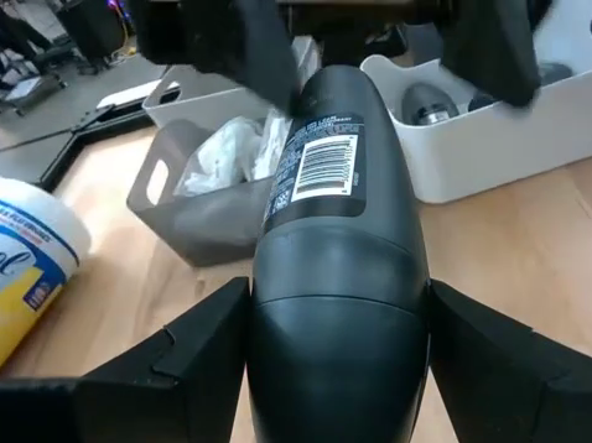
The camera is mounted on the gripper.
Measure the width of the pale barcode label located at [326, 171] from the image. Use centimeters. ~1.4cm
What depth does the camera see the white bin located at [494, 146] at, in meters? ~0.284m
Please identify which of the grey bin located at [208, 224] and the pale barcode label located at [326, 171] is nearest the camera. the pale barcode label
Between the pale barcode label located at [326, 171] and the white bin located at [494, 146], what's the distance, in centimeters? ~23.0cm
